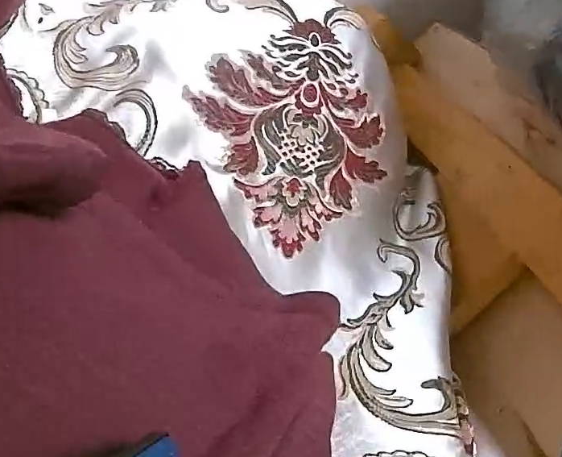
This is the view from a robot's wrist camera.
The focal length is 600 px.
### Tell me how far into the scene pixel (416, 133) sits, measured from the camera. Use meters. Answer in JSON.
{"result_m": 0.538}

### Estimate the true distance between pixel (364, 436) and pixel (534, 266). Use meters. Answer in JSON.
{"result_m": 0.183}

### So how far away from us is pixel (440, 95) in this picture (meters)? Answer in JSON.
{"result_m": 0.556}

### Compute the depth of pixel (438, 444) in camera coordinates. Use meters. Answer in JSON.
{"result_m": 0.267}

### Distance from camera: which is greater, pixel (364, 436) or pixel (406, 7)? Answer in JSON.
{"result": "pixel (406, 7)"}

